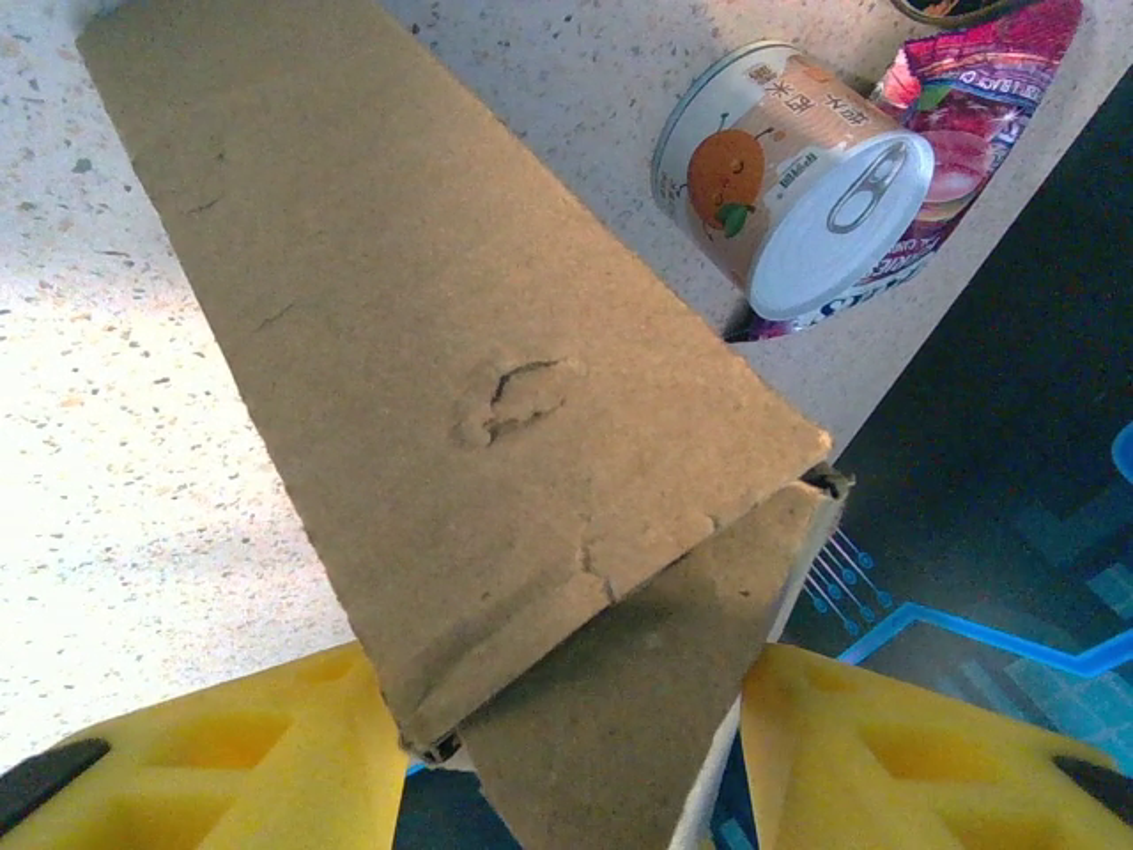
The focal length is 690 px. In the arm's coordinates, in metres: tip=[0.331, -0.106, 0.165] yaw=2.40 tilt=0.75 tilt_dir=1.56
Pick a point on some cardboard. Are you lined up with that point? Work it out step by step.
Cardboard: pixel (505, 429)
Spot straight below the gripper: (240, 104)
Gap right in the picture ~ 0.005 m
Gap up in the picture ~ 0.027 m (measured in the arm's xy plane; from this camera angle, the point appears below the landing spot)
Picture right, in the arm's axes = (cos(yaw), sin(yaw)) = (cos(2.40), sin(2.40)) = (-0.737, 0.675)
Picture up, in the arm's axes = (-sin(yaw), cos(yaw)) = (-0.675, -0.737)
Move = gap right * picture right + gap up * picture up = 0.005 * (-0.737, 0.675) + 0.027 * (-0.675, -0.737) = (-0.022, -0.017) m
Goal = tip + move = (0.331, -0.106) + (-0.022, -0.017) = (0.309, -0.123) m
Distance to move = sqrt((-0.022)**2 + (-0.017)**2) = 0.028 m
Lined up (within 0.02 m)? 0.028 >= 0.02, so no
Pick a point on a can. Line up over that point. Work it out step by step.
Can: pixel (792, 181)
Spot straight below the gripper: (240, 104)
Gap right in the picture ~ 0.136 m
Gap up in the picture ~ -0.041 m
Picture right, in the arm's axes = (cos(yaw), sin(yaw)) = (cos(2.40), sin(2.40)) = (-0.737, 0.675)
Picture up, in the arm's axes = (-sin(yaw), cos(yaw)) = (-0.675, -0.737)
Move = gap right * picture right + gap up * picture up = 0.136 * (-0.737, 0.675) + (-0.041) * (-0.675, -0.737) = (-0.073, 0.122) m
Goal = tip + move = (0.331, -0.106) + (-0.073, 0.122) = (0.258, 0.016) m
Distance to move = sqrt((-0.073)**2 + 0.122**2) = 0.142 m
Lined up to begin with (within 0.02 m)? 0.142 >= 0.02, so no
